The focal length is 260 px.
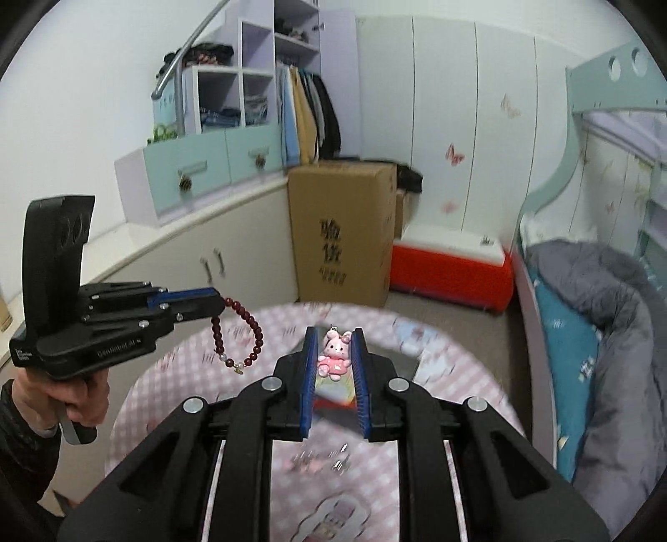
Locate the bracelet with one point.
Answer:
(240, 334)

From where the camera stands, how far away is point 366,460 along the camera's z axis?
0.229 metres

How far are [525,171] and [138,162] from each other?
193.2cm

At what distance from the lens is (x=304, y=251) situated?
130.0 cm

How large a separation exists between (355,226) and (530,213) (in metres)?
1.167

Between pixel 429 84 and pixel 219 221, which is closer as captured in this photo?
pixel 219 221

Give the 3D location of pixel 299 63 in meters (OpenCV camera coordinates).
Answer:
(-0.224, -1.419, 1.322)

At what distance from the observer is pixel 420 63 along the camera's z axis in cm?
111.8

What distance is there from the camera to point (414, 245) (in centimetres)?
143.8

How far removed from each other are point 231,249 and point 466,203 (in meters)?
1.393

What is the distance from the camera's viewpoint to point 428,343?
369mm

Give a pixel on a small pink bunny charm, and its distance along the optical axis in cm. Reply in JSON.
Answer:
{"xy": [334, 353], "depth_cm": 12.0}

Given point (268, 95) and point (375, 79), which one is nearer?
point (268, 95)

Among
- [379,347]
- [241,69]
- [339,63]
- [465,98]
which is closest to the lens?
[379,347]

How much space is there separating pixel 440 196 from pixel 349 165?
0.714m

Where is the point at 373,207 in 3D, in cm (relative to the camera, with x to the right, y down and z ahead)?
(16.7, -26.5, 102.3)

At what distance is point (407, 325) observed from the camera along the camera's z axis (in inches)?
16.13

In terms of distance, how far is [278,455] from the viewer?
236mm

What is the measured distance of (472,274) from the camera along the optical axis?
130.1 centimetres
